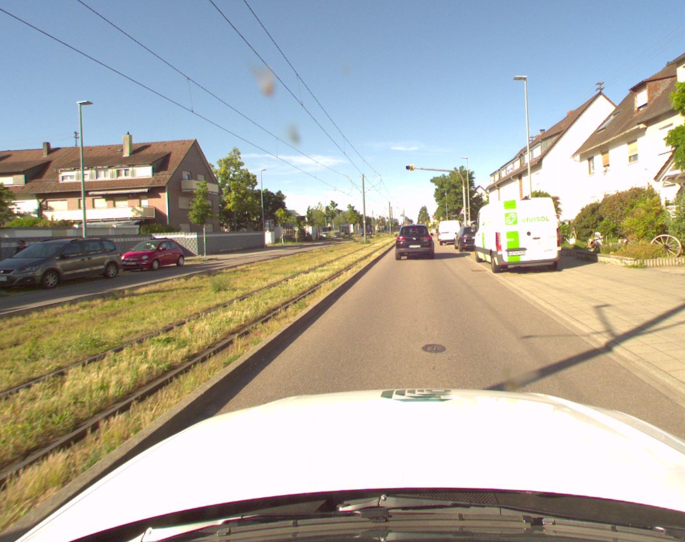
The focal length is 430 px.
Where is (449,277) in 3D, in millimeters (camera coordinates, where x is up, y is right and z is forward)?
(-194, 3261, 12553)

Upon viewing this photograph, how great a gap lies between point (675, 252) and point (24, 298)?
64.6 feet

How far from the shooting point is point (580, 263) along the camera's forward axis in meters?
13.3

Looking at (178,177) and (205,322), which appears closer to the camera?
(205,322)

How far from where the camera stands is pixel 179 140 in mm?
48039

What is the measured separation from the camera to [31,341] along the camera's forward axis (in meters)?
7.69

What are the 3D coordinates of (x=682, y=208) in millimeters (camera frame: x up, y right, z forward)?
(1792, 10281, 11429)

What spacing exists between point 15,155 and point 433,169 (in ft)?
157

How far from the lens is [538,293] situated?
8.83 metres

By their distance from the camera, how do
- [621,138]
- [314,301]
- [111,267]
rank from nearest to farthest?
[314,301]
[111,267]
[621,138]

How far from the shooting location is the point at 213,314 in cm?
870

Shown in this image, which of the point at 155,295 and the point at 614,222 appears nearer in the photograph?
the point at 155,295

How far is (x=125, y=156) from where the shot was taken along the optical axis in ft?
155

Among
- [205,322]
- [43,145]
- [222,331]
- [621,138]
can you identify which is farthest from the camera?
[43,145]

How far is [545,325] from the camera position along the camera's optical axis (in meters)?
6.31

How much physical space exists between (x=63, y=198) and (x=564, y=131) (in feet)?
158

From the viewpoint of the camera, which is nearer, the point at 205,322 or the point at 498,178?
the point at 205,322

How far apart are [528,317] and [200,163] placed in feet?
158

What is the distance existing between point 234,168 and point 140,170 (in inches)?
898

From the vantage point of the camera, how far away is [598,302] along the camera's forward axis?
7.32m

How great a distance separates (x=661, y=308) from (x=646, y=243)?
692 centimetres

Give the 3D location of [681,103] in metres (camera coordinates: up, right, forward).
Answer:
(3.09, 6.40, 6.94)

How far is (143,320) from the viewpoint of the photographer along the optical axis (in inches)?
351
